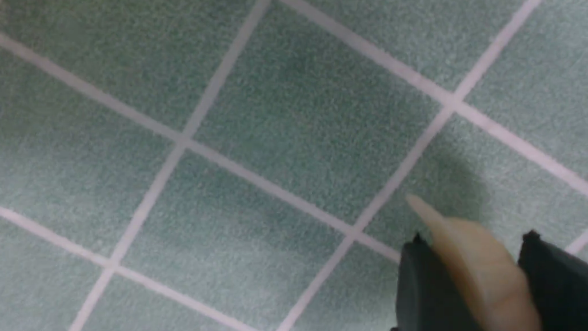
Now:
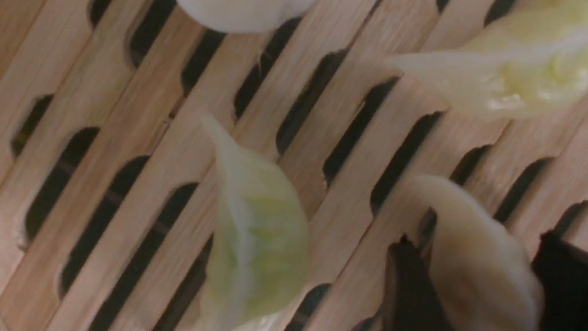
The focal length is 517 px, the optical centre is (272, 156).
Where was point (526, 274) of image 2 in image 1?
moved
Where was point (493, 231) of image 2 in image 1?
moved
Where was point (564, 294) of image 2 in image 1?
on the gripper
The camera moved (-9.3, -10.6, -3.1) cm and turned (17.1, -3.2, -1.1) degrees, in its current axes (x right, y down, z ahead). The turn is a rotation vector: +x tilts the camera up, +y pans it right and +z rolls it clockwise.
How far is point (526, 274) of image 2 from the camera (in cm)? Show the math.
In image 1: it moved, so can't triangulate
Depth by eye ≈ 10.3 cm
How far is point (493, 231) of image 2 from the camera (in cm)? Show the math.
In image 1: it moved, so can't triangulate
Depth by eye ≈ 10.8 cm
